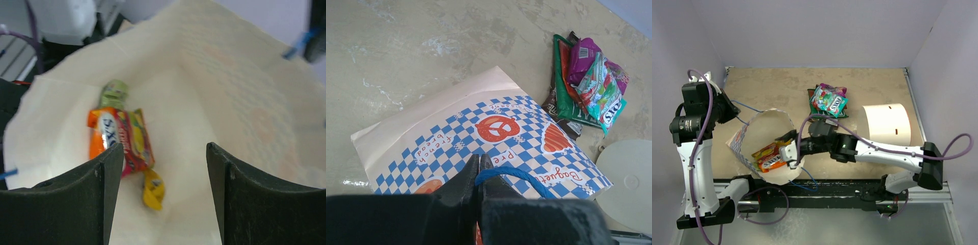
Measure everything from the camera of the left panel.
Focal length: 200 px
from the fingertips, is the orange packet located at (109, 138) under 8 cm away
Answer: no
